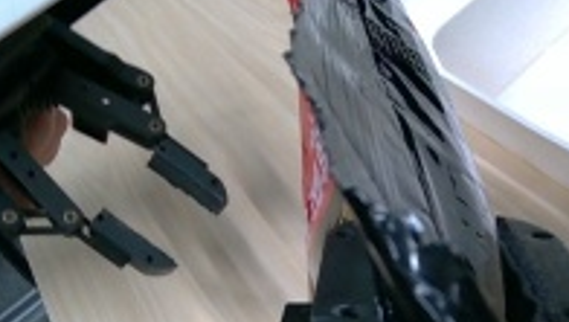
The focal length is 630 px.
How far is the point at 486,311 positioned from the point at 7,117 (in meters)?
0.25

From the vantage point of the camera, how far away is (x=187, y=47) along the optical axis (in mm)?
497

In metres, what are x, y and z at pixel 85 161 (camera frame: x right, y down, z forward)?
(-0.137, 0.001, 0.466)

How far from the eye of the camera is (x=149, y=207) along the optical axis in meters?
0.41

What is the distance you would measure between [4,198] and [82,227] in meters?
0.03

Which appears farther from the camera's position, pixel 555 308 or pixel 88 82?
pixel 88 82

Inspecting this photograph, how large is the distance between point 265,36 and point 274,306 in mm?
215

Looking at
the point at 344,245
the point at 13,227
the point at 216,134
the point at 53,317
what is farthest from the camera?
the point at 216,134

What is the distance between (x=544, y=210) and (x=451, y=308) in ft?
0.74

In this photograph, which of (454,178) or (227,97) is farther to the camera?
(227,97)

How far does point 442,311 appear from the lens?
7.6cm

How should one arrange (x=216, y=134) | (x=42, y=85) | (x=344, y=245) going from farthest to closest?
(x=216, y=134) → (x=42, y=85) → (x=344, y=245)

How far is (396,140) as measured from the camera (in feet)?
0.29

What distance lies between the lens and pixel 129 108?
29.9cm

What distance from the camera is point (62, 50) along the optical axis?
300 mm

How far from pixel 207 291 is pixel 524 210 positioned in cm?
17.2

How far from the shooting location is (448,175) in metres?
0.09

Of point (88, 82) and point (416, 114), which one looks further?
point (88, 82)

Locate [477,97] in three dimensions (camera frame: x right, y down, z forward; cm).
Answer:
(8.5, -2.8, 27.2)

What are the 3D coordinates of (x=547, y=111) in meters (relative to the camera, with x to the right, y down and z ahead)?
(0.134, -0.026, 0.310)

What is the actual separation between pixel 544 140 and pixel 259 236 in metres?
0.16

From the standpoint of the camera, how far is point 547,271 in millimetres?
81

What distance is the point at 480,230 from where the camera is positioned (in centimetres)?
8.5
